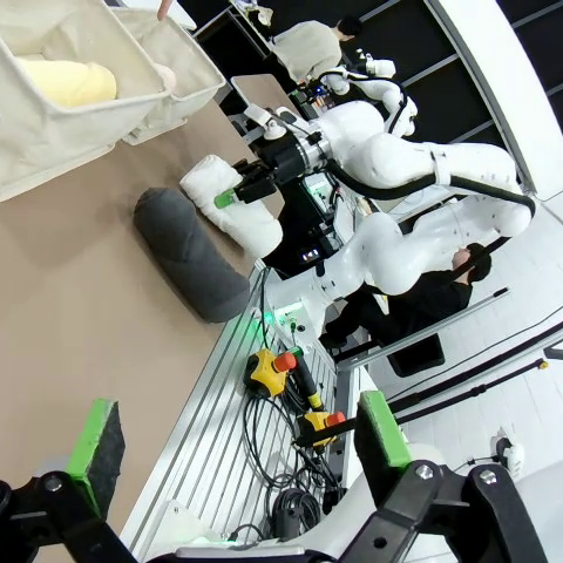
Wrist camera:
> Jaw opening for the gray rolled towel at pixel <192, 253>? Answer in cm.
7.8 cm
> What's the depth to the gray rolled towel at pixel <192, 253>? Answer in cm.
55.7 cm
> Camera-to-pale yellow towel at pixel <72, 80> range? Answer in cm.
46.8 cm
